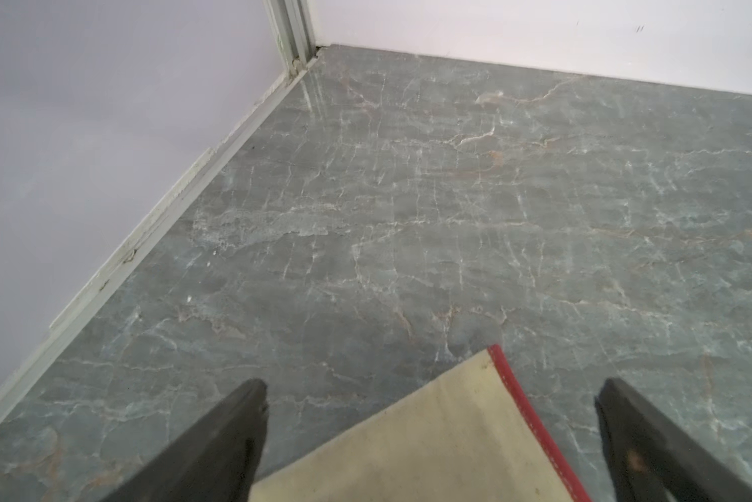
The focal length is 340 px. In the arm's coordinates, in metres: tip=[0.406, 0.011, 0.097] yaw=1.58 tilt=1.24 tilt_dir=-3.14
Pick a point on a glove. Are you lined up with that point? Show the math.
Glove: pixel (410, 442)
Where the gripper would land, going straight down: (424, 456)
Gap right in the image ~ -0.007 m
Gap up in the image ~ 0.005 m
Image right, in the arm's axes = (cos(yaw), sin(yaw)) = (cos(1.58), sin(1.58)) = (-0.009, 1.000)
Image up, in the arm's axes = (-sin(yaw), cos(yaw)) = (-1.000, -0.009)
Move = gap right * image right + gap up * image up = -0.007 * (-0.009, 1.000) + 0.005 * (-1.000, -0.009) = (-0.005, -0.007) m
Target = tip + move = (0.406, 0.011) + (-0.005, -0.007) = (0.401, 0.004) m
Length of the move = sqrt((-0.005)**2 + (-0.007)**2) = 0.009 m
Lined up (within 0.02 m)? 0.009 < 0.02, so yes
